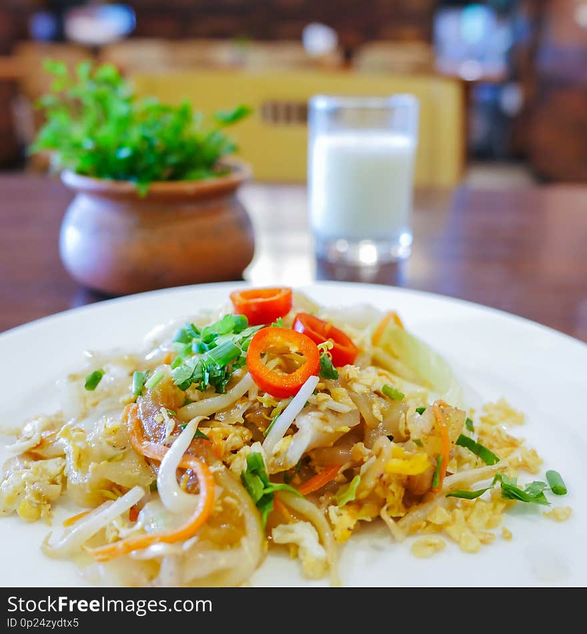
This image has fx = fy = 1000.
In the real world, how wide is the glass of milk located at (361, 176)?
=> Approximately 6.3cm.
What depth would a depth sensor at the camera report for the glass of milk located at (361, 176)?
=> Approximately 60.3cm.
